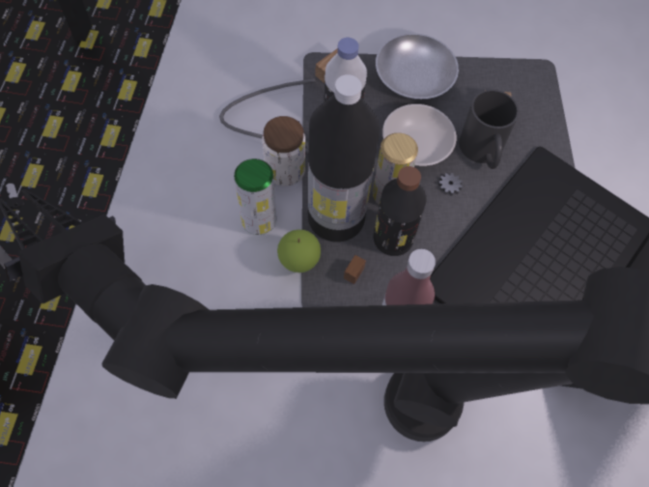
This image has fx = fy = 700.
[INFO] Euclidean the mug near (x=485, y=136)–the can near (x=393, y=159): 7.4 in
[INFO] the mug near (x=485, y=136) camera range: 41.6 in
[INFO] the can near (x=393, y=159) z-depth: 37.8 in
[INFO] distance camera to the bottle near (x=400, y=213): 36.5 in
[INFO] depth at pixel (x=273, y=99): 45.9 in
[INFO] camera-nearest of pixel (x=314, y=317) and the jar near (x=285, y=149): pixel (x=314, y=317)
